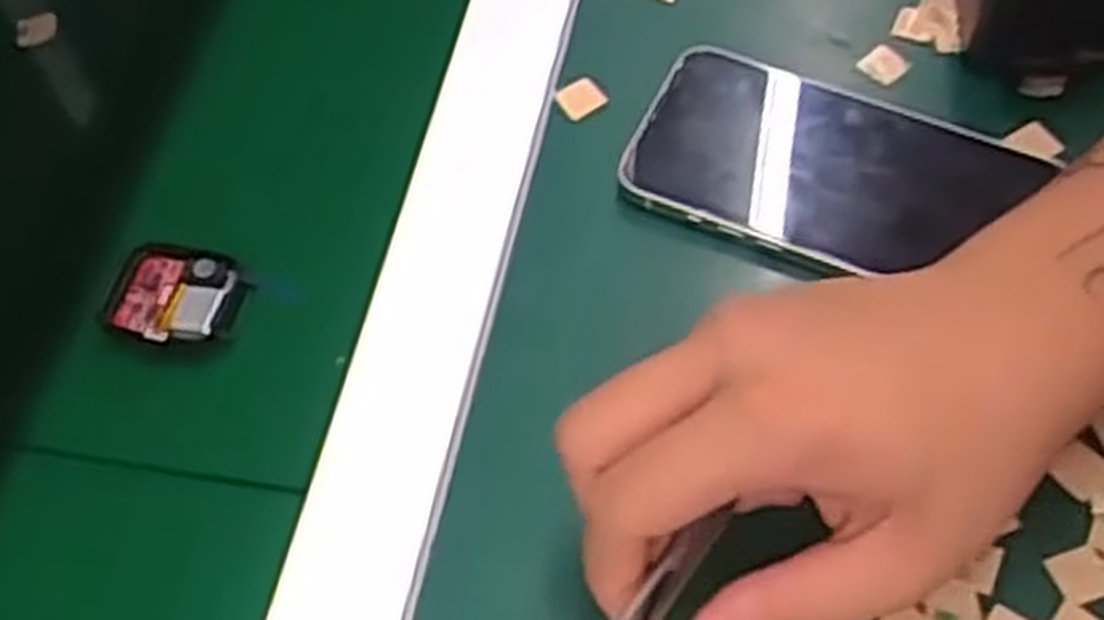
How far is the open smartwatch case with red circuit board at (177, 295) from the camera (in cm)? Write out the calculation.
Edge pixels: (110, 295), (246, 294)
True span ≈ 4.6 cm
Span in pixels = √((246 - 110)² + (295 - 294)²) = 136 px
Focal length ≈ 1250 px
Depth = focal length × true span / span in pixels = 1250 × 4.6 / 136 = 42.3 cm
